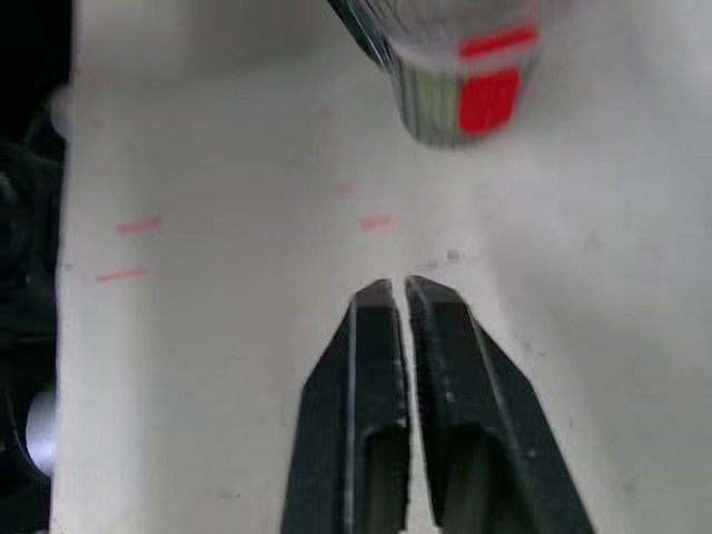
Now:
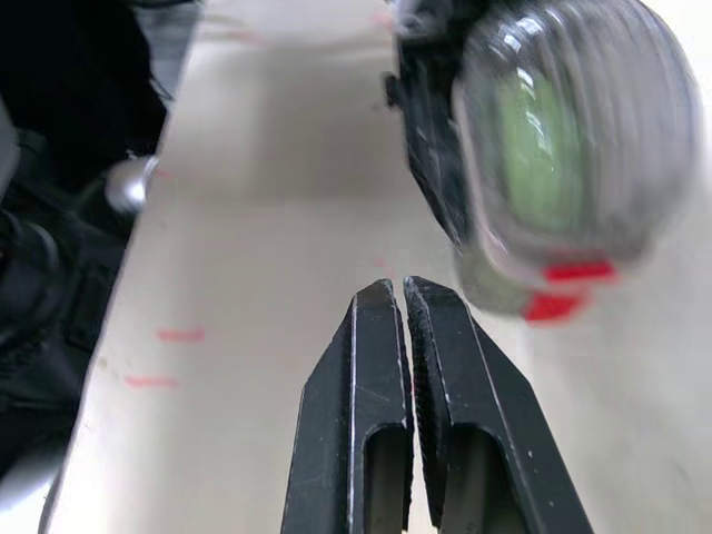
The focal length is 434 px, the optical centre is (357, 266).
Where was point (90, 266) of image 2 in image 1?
[52, 196]
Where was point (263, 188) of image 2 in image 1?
[190, 64]
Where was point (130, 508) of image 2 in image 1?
[125, 389]
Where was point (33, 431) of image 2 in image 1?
[45, 361]
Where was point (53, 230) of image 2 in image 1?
[6, 167]
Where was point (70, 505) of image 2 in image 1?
[71, 396]
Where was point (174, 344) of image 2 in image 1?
[133, 237]
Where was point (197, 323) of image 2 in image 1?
[151, 212]
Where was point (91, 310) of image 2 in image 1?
hidden
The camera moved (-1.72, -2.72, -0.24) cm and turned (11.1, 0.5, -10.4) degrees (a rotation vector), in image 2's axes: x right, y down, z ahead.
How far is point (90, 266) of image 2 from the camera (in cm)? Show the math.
Same point in image 1: (52, 196)
Lens distortion: small
Corrected for the turn = (52, 196) rotated by (-11.1, -0.5, 10.4) degrees = (64, 227)
Parallax in y = 227 - 266 = -39 px
Pixels from centre = 227 - 266 = -39 px
Depth = (focal length * move down - pixels from centre * move ahead) / parallax = (434 * (-2.72) - (-39) * (-0.24)) / (-39) = (-1180.48 - 9.36) / (-39) = -1189.84 / (-39) = 30.5 cm
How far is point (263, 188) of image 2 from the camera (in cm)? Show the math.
Same point in image 1: (190, 64)
Lens distortion: small
Corrected for the turn = (190, 64) rotated by (-11.1, -0.5, 10.4) degrees = (227, 134)
Parallax in y = 134 - 188 = -54 px
Pixels from centre = 134 - 266 = -132 px
Depth = (focal length * move down - pixels from centre * move ahead) / parallax = (434 * (-2.72) - (-132) * (-0.24)) / (-54) = (-1180.48 - 31.68) / (-54) = -1212.16 / (-54) = 22.4 cm
